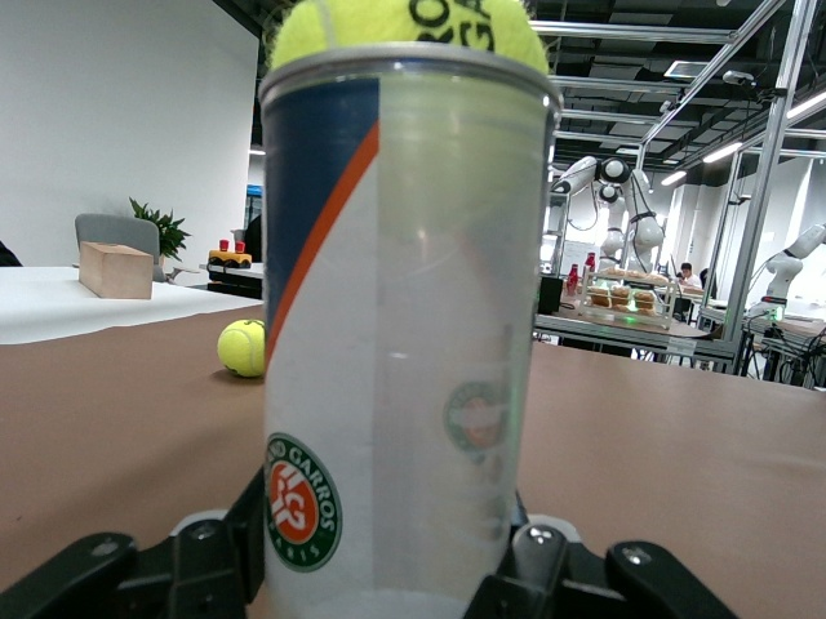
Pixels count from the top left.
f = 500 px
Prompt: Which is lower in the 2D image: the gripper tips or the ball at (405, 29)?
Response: the gripper tips

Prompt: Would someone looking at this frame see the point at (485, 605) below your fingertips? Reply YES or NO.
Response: YES

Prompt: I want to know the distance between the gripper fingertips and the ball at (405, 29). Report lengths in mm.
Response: approx. 137 millimetres

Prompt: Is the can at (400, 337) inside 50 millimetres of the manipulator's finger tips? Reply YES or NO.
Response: NO

